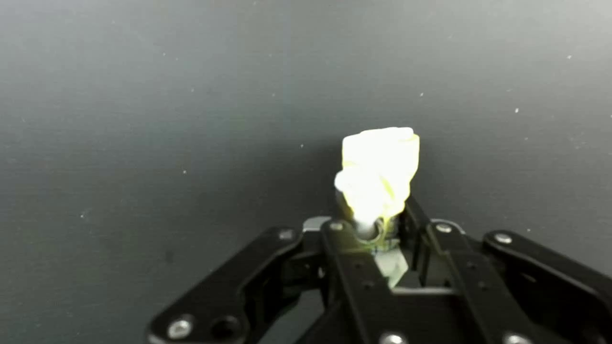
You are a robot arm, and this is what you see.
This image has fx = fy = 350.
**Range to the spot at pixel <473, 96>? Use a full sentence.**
The estimated depth of the spot at pixel <473, 96> from the camera is 17.8 centimetres.

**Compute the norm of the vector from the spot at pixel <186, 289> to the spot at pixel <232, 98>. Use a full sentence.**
The segment joining the spot at pixel <186, 289> and the spot at pixel <232, 98> has a length of 11.6 centimetres.

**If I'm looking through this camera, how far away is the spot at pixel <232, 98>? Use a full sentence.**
In camera coordinates, the spot at pixel <232, 98> has a depth of 17.9 centimetres.

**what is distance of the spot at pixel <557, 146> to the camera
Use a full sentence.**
The z-distance from the camera to the spot at pixel <557, 146> is 18.5 centimetres.

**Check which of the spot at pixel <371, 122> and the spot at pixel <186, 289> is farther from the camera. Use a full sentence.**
Of the spot at pixel <371, 122> and the spot at pixel <186, 289>, the one sitting further away is the spot at pixel <186, 289>.

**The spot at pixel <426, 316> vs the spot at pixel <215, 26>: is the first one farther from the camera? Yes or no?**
No

